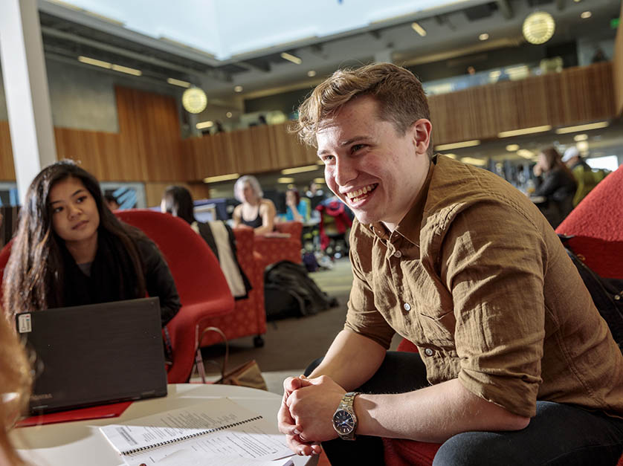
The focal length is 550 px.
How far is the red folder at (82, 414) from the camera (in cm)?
143.8
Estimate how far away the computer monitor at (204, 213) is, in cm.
590.2
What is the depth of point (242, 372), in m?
2.12
